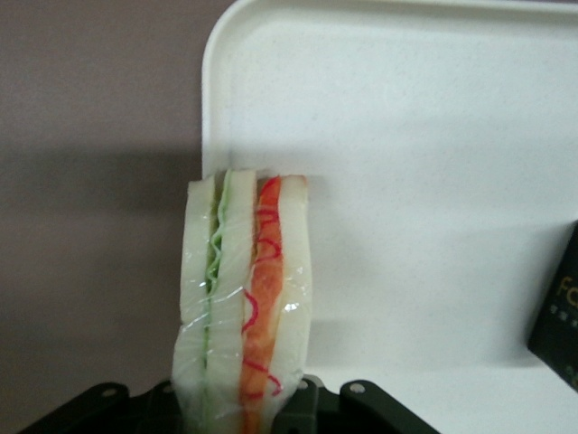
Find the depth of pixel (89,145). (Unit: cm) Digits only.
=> 16.5
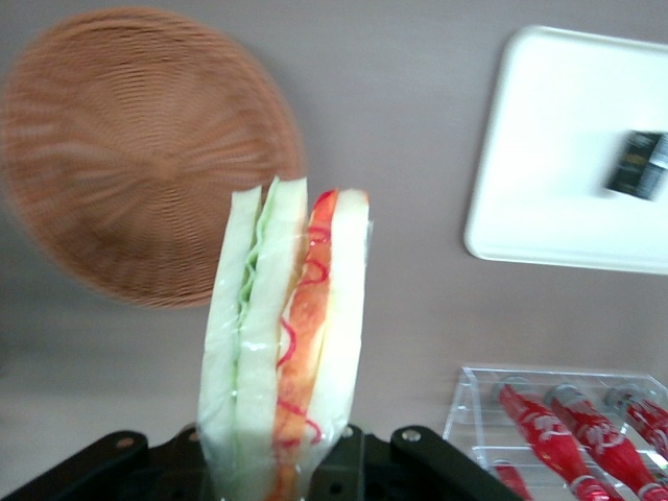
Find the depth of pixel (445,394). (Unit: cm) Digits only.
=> 58.6
